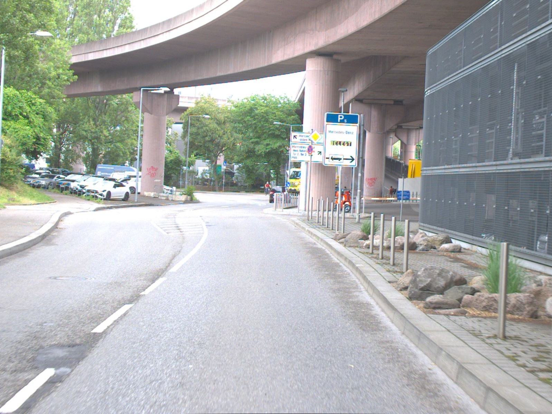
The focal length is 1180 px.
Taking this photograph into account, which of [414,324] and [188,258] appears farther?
[188,258]

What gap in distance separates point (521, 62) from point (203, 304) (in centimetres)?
1297

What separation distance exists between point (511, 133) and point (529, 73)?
185 cm

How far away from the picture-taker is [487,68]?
29.9m

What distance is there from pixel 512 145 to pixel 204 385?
60.5ft

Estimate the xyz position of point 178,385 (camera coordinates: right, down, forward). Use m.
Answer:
(-0.76, 1.38, 9.20)

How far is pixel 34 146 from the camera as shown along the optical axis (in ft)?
232

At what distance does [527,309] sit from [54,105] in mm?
62808

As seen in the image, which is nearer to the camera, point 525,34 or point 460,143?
point 525,34

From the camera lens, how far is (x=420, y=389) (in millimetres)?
9424

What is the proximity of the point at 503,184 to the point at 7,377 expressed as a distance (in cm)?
1936

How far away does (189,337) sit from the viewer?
39.6 ft

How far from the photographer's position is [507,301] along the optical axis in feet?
44.7

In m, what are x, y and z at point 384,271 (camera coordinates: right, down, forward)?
(1.83, 1.09, 20.02)

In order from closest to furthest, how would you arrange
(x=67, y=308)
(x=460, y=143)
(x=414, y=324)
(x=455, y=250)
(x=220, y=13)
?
(x=414, y=324)
(x=67, y=308)
(x=455, y=250)
(x=460, y=143)
(x=220, y=13)

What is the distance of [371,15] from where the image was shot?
54.9m

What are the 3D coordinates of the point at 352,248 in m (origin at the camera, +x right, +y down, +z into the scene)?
(1.77, 0.97, 27.55)

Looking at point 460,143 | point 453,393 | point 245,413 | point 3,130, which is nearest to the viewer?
point 245,413

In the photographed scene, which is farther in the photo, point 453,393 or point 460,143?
point 460,143

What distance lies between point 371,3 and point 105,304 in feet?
135

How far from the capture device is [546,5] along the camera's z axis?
78.0ft

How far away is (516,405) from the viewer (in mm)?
7712

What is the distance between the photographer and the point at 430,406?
854cm
